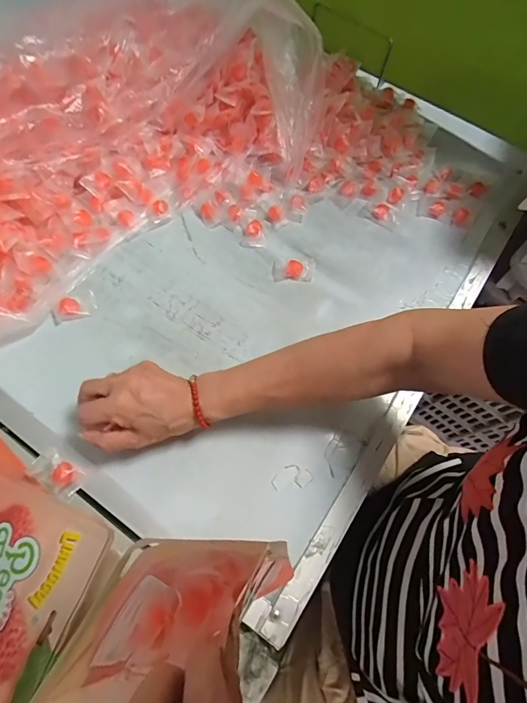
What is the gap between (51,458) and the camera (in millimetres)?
389

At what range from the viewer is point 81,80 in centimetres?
47.4

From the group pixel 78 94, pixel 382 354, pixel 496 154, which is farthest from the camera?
pixel 496 154

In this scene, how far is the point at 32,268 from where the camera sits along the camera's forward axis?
44.6cm

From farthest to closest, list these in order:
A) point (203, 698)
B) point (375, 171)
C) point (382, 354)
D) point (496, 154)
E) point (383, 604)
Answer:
point (496, 154) > point (375, 171) > point (383, 604) > point (382, 354) > point (203, 698)

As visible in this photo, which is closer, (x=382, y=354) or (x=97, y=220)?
(x=382, y=354)

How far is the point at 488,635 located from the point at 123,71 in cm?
65.7

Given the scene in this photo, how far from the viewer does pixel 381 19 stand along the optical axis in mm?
571

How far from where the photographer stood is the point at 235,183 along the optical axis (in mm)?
530

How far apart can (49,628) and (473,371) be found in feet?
1.24

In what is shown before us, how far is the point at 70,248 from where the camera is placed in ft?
1.60

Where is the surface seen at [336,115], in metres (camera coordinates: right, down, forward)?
(0.115, -0.371, 0.595)

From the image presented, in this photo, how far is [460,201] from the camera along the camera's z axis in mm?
578

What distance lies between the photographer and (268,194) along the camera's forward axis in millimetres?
541

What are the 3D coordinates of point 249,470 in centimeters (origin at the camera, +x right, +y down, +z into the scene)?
(-1.4, 12.6, 40.4)

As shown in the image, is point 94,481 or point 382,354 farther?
point 94,481

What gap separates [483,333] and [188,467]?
30.2 centimetres

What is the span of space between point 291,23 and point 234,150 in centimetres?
16.7

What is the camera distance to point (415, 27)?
21.46 inches

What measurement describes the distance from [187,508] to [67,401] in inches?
7.02

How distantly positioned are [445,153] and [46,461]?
748 millimetres

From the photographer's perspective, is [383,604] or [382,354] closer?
[382,354]

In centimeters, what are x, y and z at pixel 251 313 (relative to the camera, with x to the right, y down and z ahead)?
(-1.5, -4.8, 47.8)
